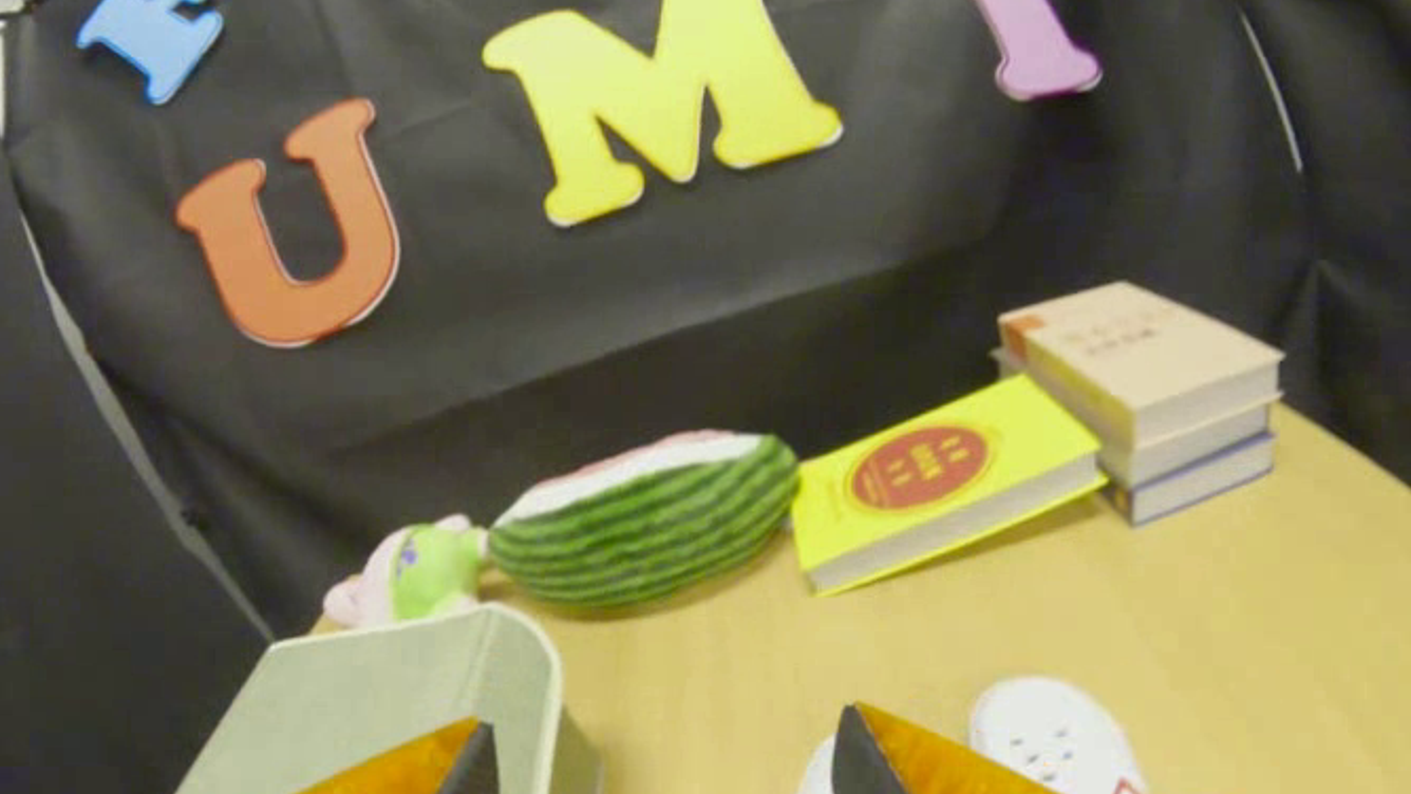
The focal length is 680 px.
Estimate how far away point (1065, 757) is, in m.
0.281
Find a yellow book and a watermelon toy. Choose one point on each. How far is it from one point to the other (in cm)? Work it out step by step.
Yellow book: at (945, 478), depth: about 55.7 cm
Watermelon toy: at (649, 516), depth: about 56.8 cm
Gap across the image: about 26.0 cm
Depth gap = 56.8 - 55.7 = 1.1 cm
Straight-line distance = sqrt(gap across the image^2 + depth gap^2) = sqrt(26.0^2 + 1.1^2) = 26.0 cm
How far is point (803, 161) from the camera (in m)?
0.678
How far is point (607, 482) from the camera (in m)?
0.574
